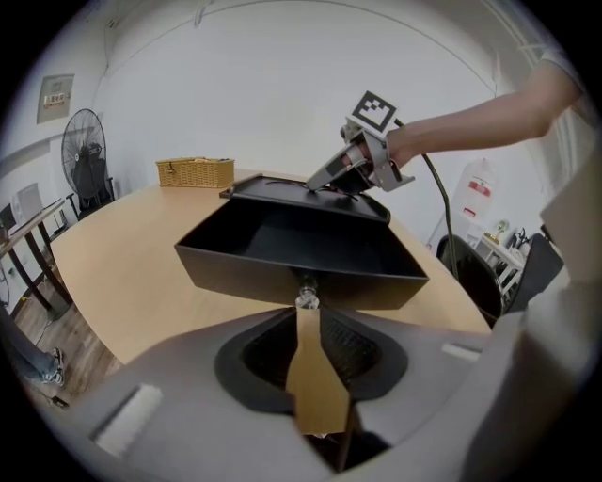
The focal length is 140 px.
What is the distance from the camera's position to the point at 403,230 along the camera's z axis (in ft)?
1.24

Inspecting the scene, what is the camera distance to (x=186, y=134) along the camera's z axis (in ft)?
2.42

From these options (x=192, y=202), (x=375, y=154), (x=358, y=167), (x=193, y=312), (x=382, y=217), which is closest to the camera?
(x=193, y=312)

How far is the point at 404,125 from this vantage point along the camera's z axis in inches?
6.43

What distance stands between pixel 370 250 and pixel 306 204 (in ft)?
0.42

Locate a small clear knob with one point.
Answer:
(306, 300)

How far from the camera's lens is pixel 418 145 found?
164mm

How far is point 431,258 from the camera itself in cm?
26.9

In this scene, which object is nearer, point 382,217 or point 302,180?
point 382,217

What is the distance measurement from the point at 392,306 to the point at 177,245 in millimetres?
228

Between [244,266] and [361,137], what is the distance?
8.78 inches

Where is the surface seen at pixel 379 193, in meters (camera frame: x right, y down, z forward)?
(0.541, -0.328, 0.899)

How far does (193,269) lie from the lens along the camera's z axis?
0.11 m

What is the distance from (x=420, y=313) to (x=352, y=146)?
0.26m

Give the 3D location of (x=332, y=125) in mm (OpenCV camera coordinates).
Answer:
(180, -687, 706)

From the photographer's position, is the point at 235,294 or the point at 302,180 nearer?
the point at 235,294

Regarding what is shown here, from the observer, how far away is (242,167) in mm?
878

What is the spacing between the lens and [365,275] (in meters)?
0.11
